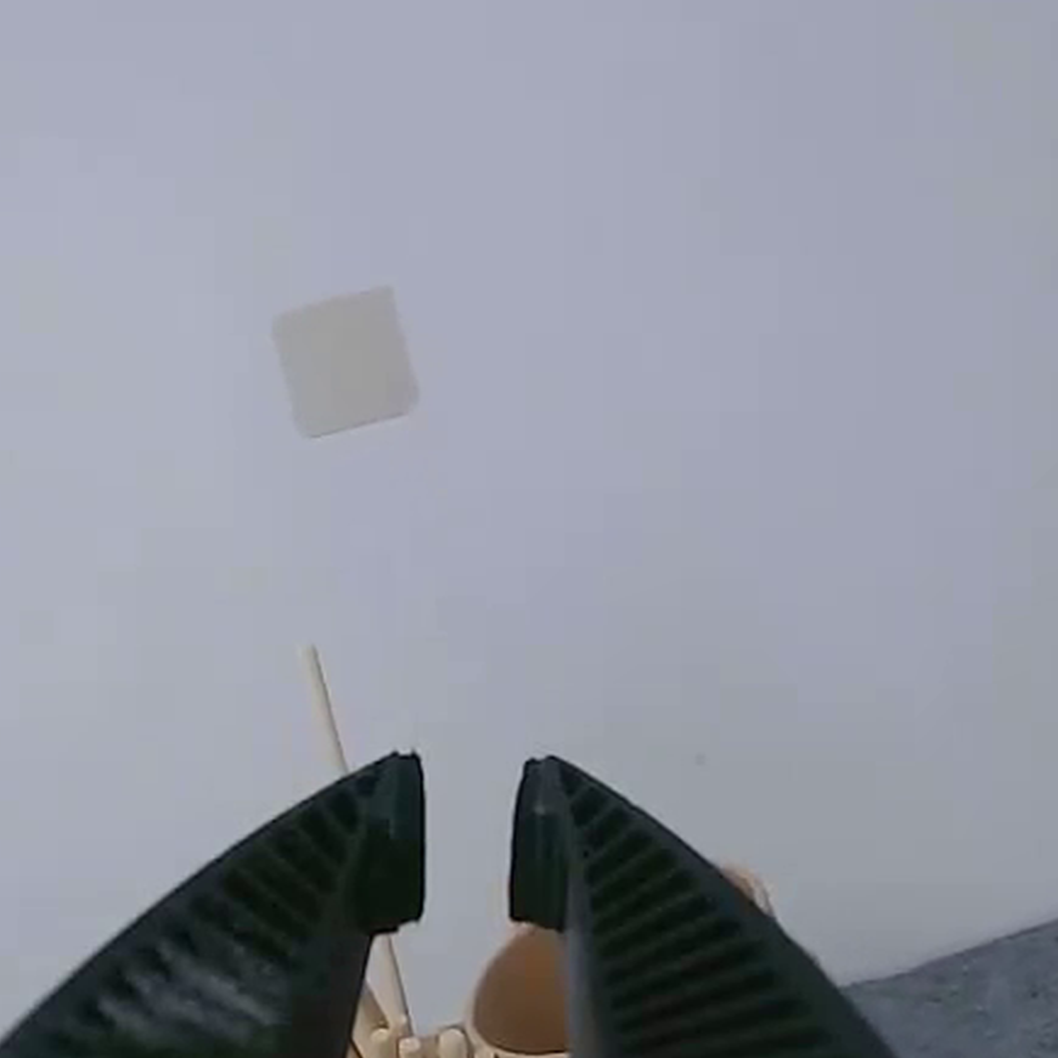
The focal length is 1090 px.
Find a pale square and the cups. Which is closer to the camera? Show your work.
Pale square: pixel (346, 361), depth ≈ 49.8 cm
Cups: pixel (521, 993), depth ≈ 27.3 cm
Comparison: 27.3 < 49.8
Answer: cups
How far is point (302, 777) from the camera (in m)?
0.525
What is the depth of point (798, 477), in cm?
50.6
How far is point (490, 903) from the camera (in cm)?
53.3
